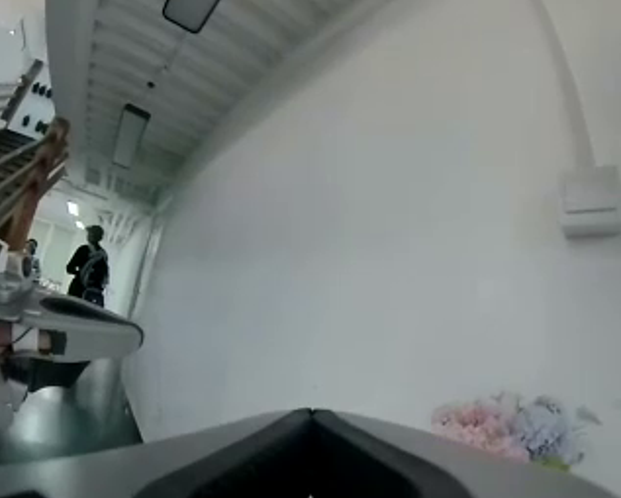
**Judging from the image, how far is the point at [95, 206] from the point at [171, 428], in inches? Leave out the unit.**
192.9

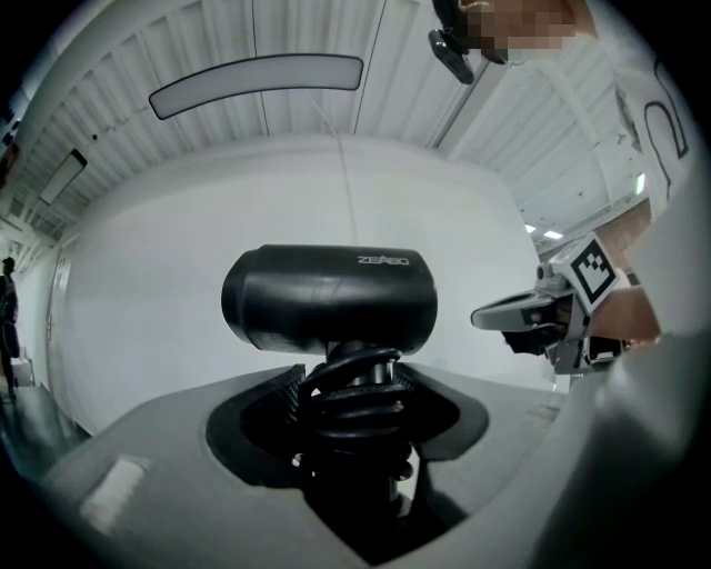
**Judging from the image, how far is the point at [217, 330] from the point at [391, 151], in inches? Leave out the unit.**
69.2

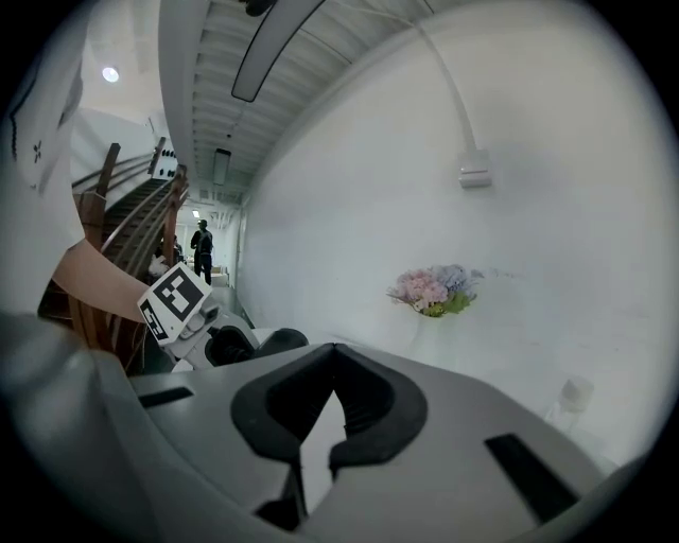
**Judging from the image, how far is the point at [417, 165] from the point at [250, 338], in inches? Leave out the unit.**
25.8

